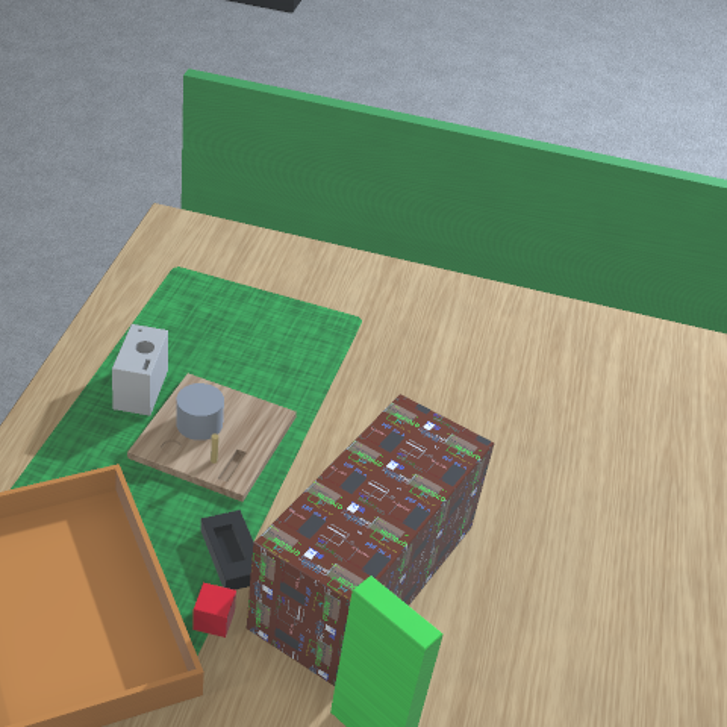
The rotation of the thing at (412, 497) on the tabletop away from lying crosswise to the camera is 57 degrees.
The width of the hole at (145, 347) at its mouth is 0.020 meters.
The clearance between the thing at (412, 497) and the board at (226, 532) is 0.017 meters.
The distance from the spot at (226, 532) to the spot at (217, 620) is 0.109 meters.
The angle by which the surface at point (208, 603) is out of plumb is 89 degrees.
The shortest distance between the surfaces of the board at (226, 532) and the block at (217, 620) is 0.017 meters.
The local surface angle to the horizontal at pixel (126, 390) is 90 degrees.
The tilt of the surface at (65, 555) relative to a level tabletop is 0 degrees.
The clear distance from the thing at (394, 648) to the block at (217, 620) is 0.112 meters.
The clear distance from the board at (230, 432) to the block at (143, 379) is 0.009 meters.
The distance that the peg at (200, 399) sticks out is 0.034 meters.
